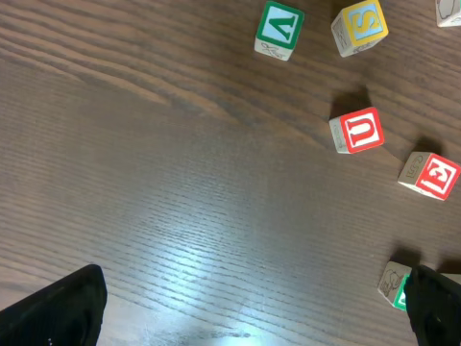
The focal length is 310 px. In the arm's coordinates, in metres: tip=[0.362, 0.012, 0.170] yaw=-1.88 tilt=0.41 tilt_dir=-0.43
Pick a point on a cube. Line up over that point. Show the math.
Cube: at (281, 22)
Where the gripper would land: (241, 201)
Offset right in the image ~ 0.029 m
Offset up in the image ~ 0.139 m
Image right, in the arm's axes = (cos(yaw), sin(yaw)) = (cos(-1.88), sin(-1.88)) = (-0.304, -0.953)
Image up, in the arm's axes = (-sin(yaw), cos(yaw)) = (0.953, -0.304)
Move = offset right * image right + offset up * image up = 0.029 * (-0.304, -0.953) + 0.139 * (0.953, -0.304) = (0.124, -0.070) m
Goal = tip + move = (0.362, 0.012) + (0.124, -0.070) = (0.486, -0.058) m
Distance to move = sqrt(0.124**2 + (-0.070)**2) = 0.142 m
Lined up before moving (within 0.02 m)? 0.142 >= 0.02, so no
